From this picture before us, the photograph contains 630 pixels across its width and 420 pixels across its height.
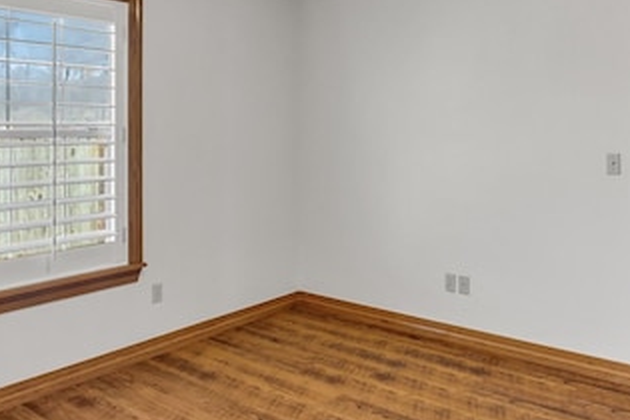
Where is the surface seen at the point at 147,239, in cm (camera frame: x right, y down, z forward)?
(-103, 16, 387)

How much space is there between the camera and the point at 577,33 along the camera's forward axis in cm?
339

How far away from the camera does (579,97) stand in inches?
135

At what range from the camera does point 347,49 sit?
449cm

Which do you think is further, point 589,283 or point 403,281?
point 403,281

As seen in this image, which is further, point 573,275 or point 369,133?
point 369,133

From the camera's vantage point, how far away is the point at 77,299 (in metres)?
3.56

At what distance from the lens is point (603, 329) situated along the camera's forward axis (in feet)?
11.4

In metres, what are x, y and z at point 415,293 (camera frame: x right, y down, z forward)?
(0.70, 0.56, 4.29)

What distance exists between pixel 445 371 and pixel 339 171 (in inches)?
66.4

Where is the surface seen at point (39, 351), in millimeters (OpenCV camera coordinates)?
(-1455, 730, 3428)

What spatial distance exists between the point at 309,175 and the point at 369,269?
887 mm

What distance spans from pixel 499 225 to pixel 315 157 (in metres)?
1.58

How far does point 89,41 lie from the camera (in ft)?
11.3

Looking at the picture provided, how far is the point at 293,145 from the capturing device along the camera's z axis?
4.88 meters

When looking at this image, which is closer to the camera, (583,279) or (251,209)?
(583,279)

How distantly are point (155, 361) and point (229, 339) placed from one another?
54cm

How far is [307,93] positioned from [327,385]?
7.53ft

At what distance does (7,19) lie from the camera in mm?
3075

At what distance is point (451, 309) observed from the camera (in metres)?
4.11

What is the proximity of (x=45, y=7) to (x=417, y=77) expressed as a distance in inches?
91.3
